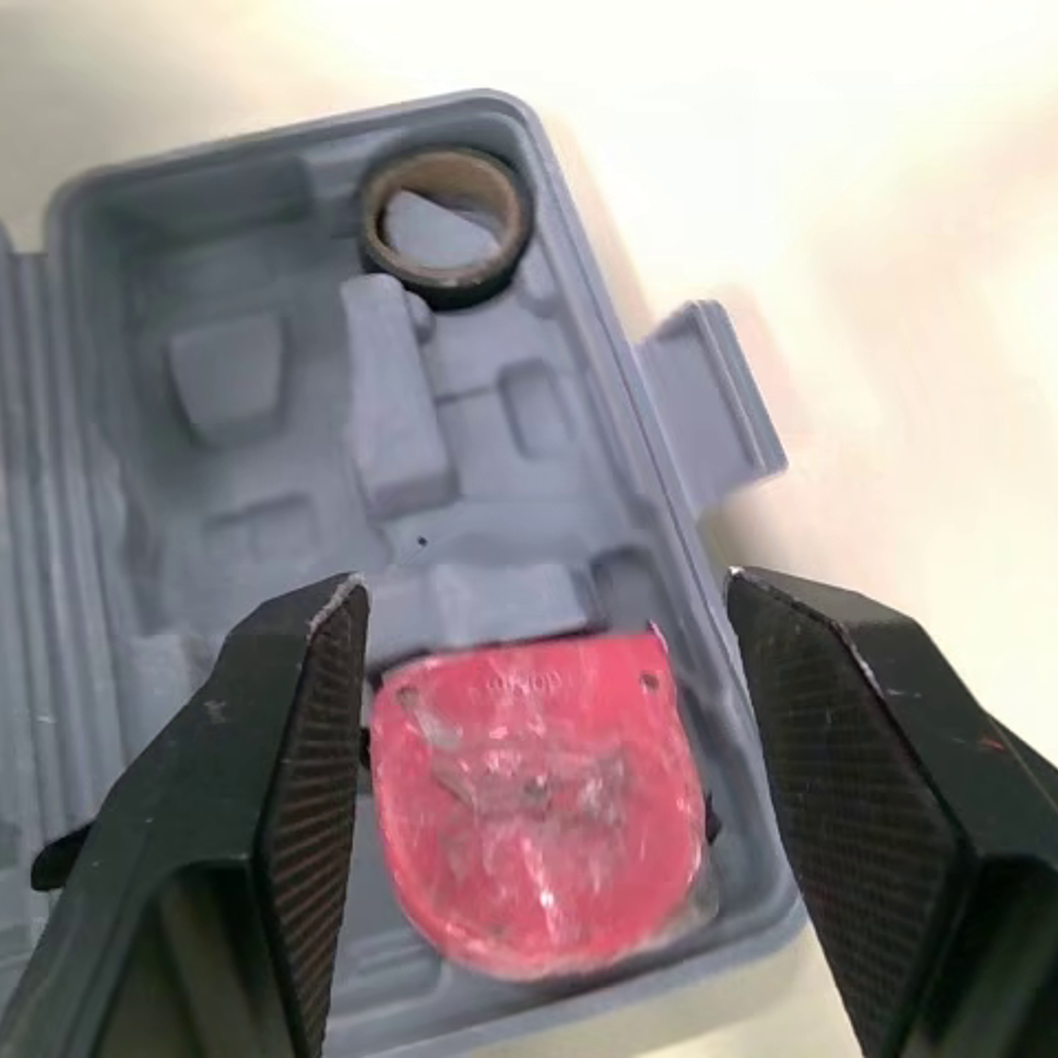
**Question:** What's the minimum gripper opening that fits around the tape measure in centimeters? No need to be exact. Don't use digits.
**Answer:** Six centimetres.

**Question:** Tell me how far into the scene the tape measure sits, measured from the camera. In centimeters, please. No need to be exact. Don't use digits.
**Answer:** Fifteen centimetres.

